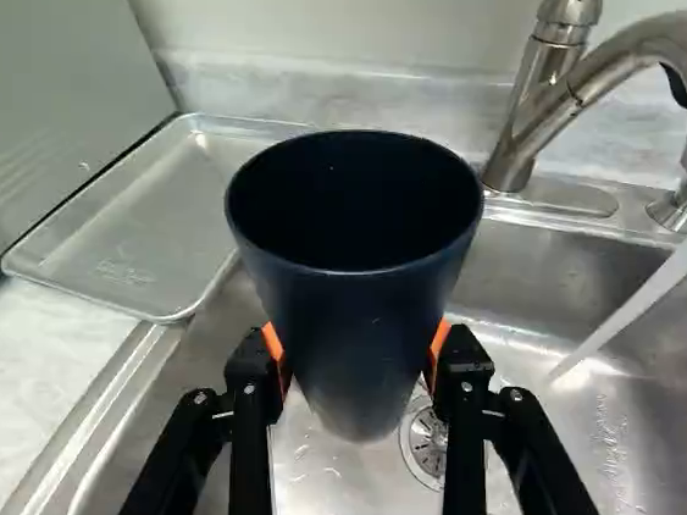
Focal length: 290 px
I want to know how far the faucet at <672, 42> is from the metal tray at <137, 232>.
Around 0.455 metres.

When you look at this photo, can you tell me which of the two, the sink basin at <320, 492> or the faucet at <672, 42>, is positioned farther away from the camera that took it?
the sink basin

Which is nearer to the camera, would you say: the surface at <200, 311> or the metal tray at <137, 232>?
The surface at <200, 311> is nearer the lens.

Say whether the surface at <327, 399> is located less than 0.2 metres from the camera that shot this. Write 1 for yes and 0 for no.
1

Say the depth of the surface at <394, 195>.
The depth is 0.136 metres.

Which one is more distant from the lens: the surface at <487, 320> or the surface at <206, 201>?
The surface at <487, 320> is deeper.

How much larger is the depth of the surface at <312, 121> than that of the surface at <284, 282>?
The surface at <312, 121> sits 0.368 metres further back.

